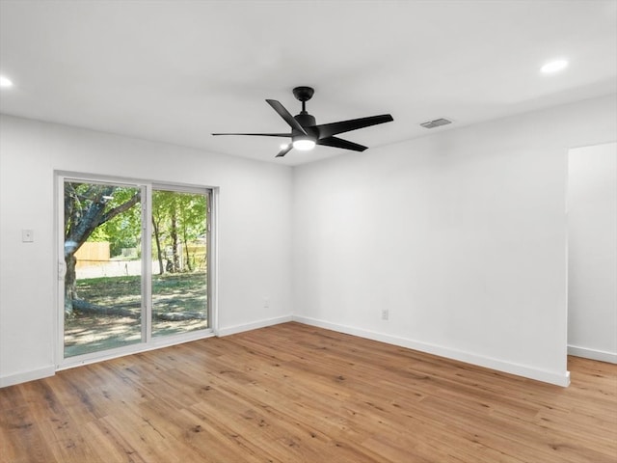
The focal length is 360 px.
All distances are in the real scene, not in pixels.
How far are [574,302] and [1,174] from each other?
604cm

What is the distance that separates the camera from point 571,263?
13.4 feet

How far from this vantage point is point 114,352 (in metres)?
4.02

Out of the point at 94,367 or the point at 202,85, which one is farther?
the point at 94,367

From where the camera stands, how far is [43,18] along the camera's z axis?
6.22 feet

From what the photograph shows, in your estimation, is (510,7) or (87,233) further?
(87,233)

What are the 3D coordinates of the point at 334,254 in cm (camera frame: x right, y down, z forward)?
(37, 33, 516)

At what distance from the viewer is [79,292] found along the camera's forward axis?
3.90m

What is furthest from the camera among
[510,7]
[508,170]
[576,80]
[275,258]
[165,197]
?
[275,258]

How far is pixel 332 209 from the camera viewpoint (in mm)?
5195

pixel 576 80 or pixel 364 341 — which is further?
pixel 364 341

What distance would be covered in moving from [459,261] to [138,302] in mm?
3754

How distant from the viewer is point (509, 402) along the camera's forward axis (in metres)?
2.84

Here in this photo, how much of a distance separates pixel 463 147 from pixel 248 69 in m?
2.51

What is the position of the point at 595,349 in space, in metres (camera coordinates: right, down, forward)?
(3.10, 1.28, 3.85)

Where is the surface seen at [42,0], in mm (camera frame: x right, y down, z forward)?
(-1300, -1130, 1742)

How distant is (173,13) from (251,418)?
265 cm

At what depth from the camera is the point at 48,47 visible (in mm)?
2186

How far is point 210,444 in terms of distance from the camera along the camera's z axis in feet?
7.57

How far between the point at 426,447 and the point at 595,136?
114 inches

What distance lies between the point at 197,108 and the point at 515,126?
3.04m

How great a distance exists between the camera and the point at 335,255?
5.14 m

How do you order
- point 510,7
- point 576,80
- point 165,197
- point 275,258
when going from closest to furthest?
point 510,7, point 576,80, point 165,197, point 275,258
